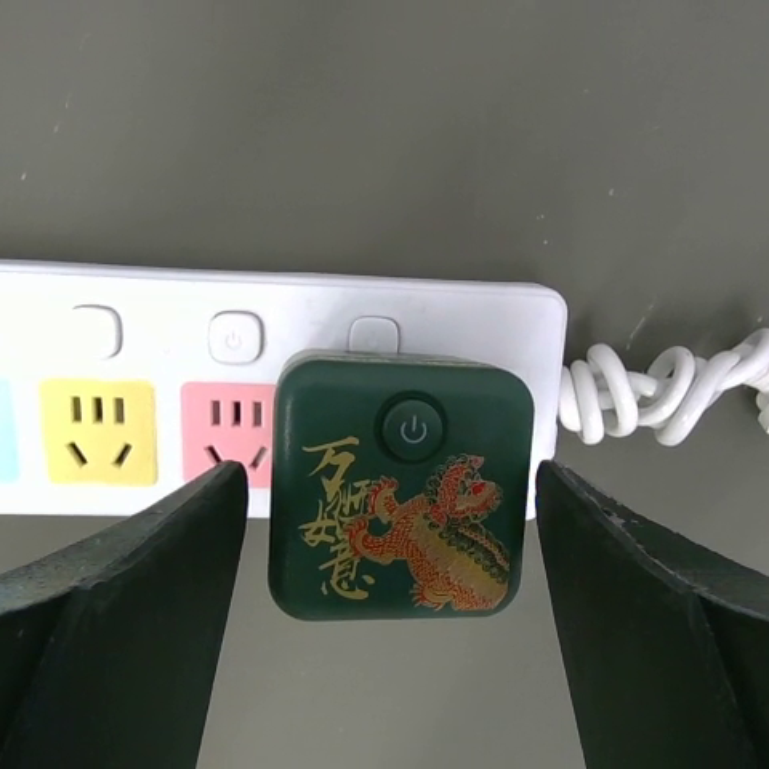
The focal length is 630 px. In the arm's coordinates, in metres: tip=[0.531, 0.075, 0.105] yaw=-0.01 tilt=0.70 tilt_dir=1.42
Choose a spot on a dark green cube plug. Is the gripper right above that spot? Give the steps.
Dark green cube plug: pixel (401, 460)
Going straight down, the gripper lands at: (391, 474)
Gap right in the image ~ 0.001 m
Gap up in the image ~ 0.006 m
Image right, in the arm's axes = (cos(yaw), sin(yaw)) = (cos(-0.01), sin(-0.01)) = (1.000, -0.010)
Image up, in the arm's axes = (-sin(yaw), cos(yaw)) = (0.010, 1.000)
Move = gap right * image right + gap up * image up = 0.001 * (1.000, -0.010) + 0.006 * (0.010, 1.000) = (0.001, 0.006) m
Goal = tip + move = (0.531, 0.075) + (0.001, 0.006) = (0.532, 0.081) m
Distance to move = sqrt(0.001**2 + 0.006**2) = 0.006 m
Lined up (within 0.02 m)? 0.006 < 0.02, so yes
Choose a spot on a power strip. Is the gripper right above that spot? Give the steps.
Power strip: pixel (48, 380)
Going straight down, the gripper lands at: (391, 474)
Gap right in the image ~ -0.098 m
Gap up in the image ~ 0.015 m
Image right, in the arm's axes = (cos(yaw), sin(yaw)) = (cos(-0.01), sin(-0.01)) = (1.000, -0.010)
Image up, in the arm's axes = (-sin(yaw), cos(yaw)) = (0.010, 1.000)
Move = gap right * image right + gap up * image up = -0.098 * (1.000, -0.010) + 0.015 * (0.010, 1.000) = (-0.098, 0.016) m
Goal = tip + move = (0.531, 0.075) + (-0.098, 0.016) = (0.433, 0.091) m
Distance to move = sqrt((-0.098)**2 + 0.016**2) = 0.099 m
Lined up (within 0.02 m)? 0.099 >= 0.02, so no
